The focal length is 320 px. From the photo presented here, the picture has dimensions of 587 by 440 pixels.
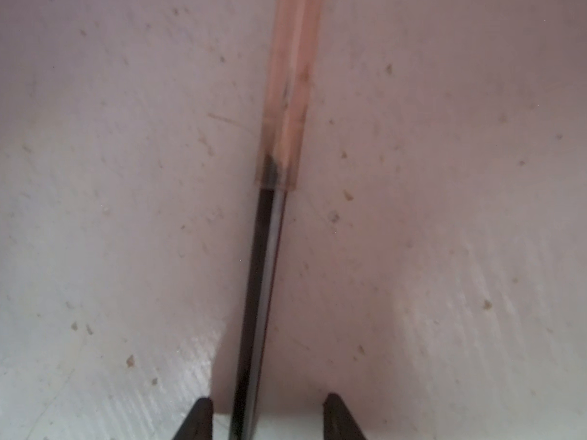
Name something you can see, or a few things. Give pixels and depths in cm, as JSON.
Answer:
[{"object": "pinkish cover", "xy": [289, 69], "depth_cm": 8.1}, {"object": "black pencil", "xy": [259, 291], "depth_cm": 9.1}]

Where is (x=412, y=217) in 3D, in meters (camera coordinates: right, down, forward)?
(0.030, -0.001, 0.086)

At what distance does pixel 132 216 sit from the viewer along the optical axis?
89mm

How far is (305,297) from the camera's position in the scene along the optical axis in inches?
3.62

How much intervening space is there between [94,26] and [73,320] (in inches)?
3.13

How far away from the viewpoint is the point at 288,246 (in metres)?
0.089

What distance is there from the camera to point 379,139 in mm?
83

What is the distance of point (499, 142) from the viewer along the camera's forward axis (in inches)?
3.23

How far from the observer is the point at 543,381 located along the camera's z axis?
92 millimetres

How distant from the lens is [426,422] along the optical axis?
0.096 meters

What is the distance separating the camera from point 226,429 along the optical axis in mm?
76

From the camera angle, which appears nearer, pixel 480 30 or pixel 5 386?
pixel 480 30

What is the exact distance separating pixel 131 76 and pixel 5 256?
65mm

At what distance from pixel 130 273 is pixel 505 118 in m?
0.106

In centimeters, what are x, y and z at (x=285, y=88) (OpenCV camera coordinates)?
(-0.2, -3.0, 8.1)

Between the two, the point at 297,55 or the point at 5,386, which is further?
the point at 5,386

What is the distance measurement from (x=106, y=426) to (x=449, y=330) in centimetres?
11.3
